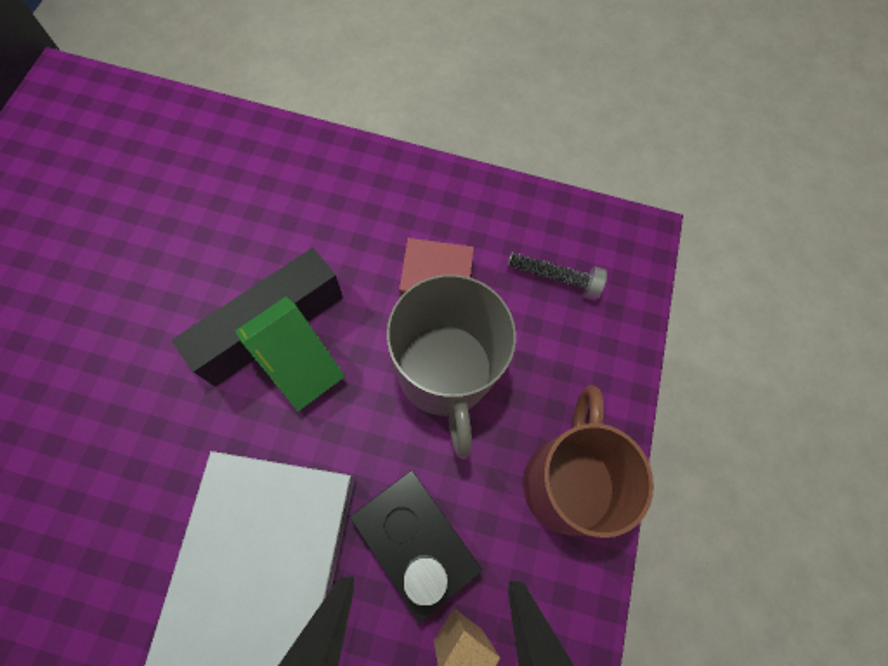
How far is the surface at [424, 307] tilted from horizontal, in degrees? 87
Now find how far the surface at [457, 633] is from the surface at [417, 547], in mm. 69
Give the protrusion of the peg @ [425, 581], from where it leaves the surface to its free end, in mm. 35
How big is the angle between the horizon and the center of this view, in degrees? 70
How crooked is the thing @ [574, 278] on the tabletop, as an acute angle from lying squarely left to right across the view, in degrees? 16
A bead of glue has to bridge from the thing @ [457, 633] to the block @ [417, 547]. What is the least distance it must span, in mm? 11
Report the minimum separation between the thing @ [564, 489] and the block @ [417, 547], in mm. 60
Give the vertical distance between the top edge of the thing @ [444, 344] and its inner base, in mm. 94
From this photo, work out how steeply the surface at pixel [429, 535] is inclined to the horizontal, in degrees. 0
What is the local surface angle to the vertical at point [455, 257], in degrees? 90
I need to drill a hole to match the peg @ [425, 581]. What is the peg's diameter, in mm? 29
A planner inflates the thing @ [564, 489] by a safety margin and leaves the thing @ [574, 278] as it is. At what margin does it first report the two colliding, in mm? 94
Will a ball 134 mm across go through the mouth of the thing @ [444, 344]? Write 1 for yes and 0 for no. 0
